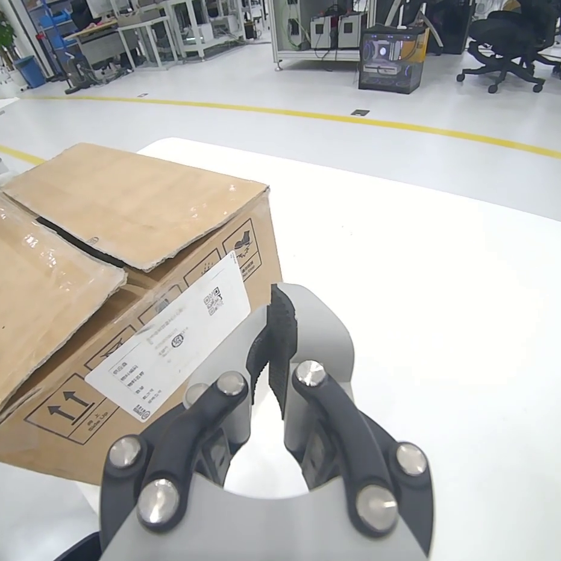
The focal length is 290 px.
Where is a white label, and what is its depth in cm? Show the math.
Position in the image: (170, 345)
Edge pixels: (112, 401), (244, 286)
Span in pixels = sqrt((244 - 112)^2 + (401 - 286)^2) = 175 px
Real span: about 12.8 cm
Depth = focal length * real span / span in pixels = 290 * 12.8 / 175 = 21.2 cm
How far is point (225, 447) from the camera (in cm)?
8.2
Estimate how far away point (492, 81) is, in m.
2.218
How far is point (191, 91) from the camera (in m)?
3.016
